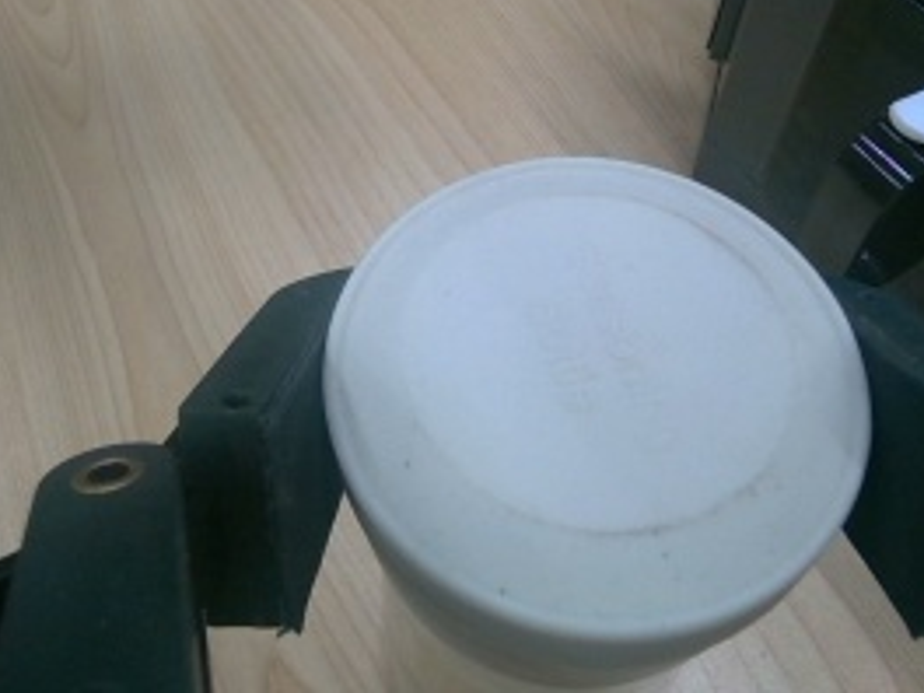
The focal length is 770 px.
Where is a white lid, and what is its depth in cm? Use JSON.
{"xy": [596, 390], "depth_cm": 8.0}
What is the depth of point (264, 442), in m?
0.067
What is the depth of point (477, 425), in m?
0.077
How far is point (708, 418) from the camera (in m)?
0.078
